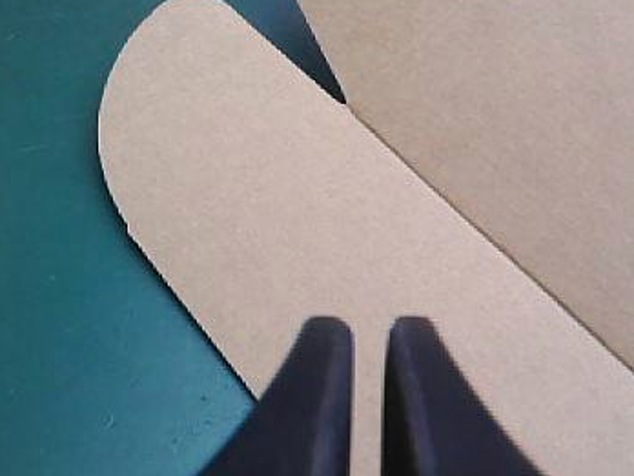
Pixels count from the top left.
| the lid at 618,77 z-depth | 34 cm |
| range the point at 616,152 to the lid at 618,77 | 3 cm |
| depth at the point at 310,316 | 31 cm |
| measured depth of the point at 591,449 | 29 cm |
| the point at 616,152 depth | 33 cm |
